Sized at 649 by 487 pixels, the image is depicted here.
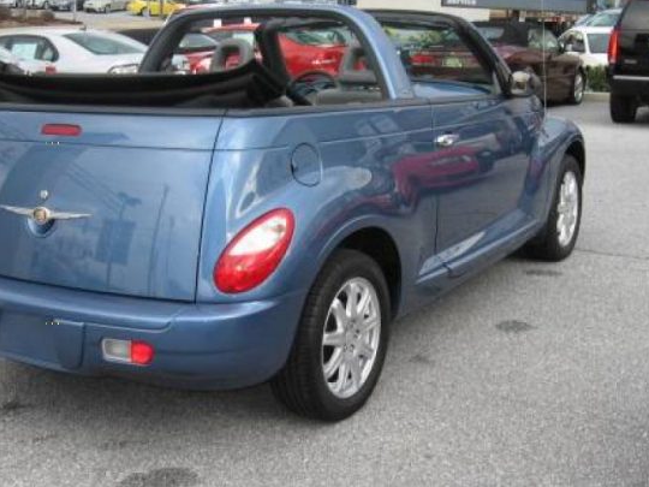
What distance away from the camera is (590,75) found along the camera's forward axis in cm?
2004

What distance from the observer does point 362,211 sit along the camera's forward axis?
3.82 m

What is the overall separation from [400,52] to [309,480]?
238cm

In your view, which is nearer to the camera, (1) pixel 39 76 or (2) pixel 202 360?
(2) pixel 202 360

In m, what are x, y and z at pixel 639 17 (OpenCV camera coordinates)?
(4.41, -3.16, 14.09)

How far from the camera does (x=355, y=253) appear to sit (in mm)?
3871

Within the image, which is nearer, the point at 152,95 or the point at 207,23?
the point at 152,95

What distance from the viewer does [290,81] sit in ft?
16.5

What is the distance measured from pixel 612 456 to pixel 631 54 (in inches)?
448

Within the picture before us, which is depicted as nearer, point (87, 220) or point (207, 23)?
point (87, 220)

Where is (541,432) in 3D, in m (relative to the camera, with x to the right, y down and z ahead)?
(0.85, 0.74, 3.89)

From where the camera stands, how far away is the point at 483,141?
16.4 ft

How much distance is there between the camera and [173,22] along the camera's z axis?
538 centimetres

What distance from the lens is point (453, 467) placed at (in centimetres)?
359

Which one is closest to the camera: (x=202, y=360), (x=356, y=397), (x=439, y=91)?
(x=202, y=360)

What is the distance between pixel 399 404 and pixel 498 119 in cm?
179

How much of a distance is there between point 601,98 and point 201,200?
676 inches

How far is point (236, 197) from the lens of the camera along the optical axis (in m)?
3.37

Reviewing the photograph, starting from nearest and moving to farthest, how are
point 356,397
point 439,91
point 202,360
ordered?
point 202,360 < point 356,397 < point 439,91

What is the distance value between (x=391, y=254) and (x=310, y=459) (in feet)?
3.27

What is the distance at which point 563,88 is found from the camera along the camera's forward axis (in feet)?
57.4

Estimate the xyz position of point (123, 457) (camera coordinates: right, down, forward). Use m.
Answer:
(-0.76, 0.80, 3.67)

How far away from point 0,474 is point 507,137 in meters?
3.12
